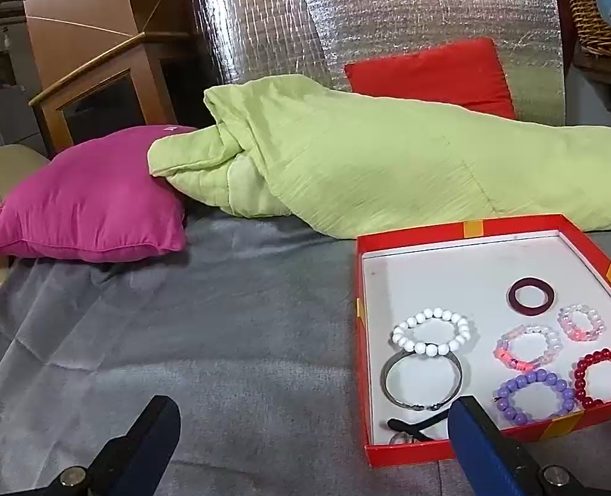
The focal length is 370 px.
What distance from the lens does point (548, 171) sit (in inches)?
15.69

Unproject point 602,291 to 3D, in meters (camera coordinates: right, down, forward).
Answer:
(0.302, 0.032, 0.285)

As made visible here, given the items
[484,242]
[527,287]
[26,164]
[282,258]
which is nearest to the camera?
[527,287]

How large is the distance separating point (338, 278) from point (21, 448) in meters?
0.425

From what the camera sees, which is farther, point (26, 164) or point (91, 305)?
point (26, 164)

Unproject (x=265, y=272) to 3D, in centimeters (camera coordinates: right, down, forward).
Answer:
(-5.2, 3.1, 47.6)

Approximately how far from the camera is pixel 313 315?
0.369 meters

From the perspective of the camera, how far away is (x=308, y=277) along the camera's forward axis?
1.424ft

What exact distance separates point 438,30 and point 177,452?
106.1cm

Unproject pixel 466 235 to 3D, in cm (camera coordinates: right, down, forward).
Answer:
(19.0, -1.9, 40.7)

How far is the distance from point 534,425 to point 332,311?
0.228 metres

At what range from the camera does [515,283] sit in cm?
32.5

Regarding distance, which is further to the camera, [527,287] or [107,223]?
[107,223]

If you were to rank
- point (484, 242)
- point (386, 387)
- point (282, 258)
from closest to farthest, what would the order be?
point (386, 387) → point (484, 242) → point (282, 258)

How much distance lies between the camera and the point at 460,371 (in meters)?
0.261

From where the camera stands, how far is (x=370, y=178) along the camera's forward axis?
1.472ft

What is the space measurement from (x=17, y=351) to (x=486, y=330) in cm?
59.0

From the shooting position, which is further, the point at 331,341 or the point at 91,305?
the point at 91,305

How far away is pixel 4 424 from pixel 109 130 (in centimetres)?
81.7

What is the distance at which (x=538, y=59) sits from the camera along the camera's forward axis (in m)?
0.777

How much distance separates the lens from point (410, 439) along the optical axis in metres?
0.220

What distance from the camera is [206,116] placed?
3.334ft

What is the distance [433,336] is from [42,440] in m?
0.418
